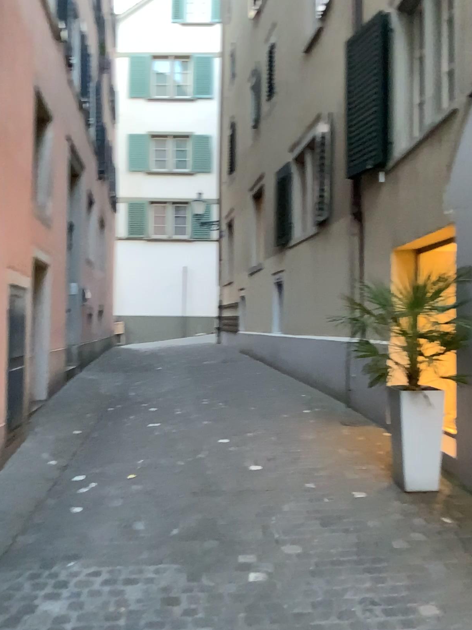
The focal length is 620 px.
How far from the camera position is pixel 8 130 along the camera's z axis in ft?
14.8

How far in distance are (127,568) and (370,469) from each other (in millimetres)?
2293

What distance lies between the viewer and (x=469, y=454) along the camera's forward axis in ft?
14.2

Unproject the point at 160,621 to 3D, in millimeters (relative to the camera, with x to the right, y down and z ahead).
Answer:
(-317, 1283, 2626)

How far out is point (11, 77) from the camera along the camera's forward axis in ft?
15.1

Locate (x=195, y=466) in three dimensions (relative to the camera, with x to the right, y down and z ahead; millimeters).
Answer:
(-314, 1170, 4834)

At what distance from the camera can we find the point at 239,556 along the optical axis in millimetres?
3265

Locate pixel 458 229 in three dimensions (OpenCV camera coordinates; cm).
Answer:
(160, -61, 443)

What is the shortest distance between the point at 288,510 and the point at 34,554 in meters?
1.54

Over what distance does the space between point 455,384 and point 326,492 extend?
1220mm

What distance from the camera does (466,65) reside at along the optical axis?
4326 millimetres

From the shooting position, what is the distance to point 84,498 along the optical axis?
4128mm

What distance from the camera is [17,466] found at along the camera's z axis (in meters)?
4.75

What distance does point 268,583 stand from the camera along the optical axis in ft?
9.74

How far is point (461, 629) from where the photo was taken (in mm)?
2530

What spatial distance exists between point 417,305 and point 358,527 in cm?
151
